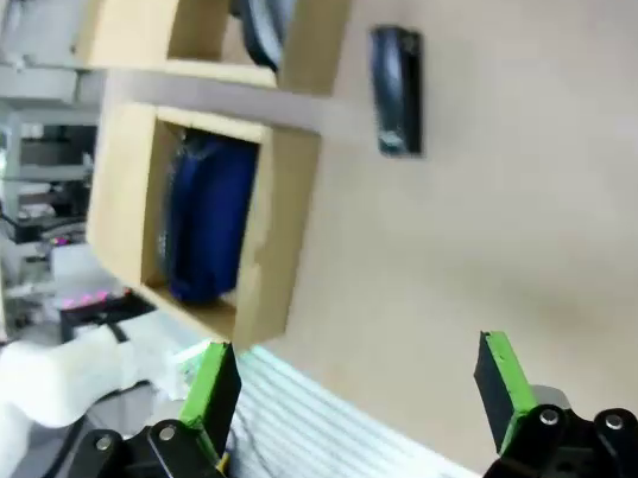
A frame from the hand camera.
nearer of the navy pouch at column 206, row 218 and point column 430, row 354: Point column 430, row 354
the black stapler at column 398, row 90/point column 232, row 386 closer to camera: Point column 232, row 386
point column 560, row 266 camera depth: 325 mm
spatial distance the navy pouch at column 206, row 218 to point column 232, row 386: 381 mm
point column 592, row 177 z-depth: 301 mm
more remote of point column 38, row 384 and point column 365, row 61: Point column 38, row 384
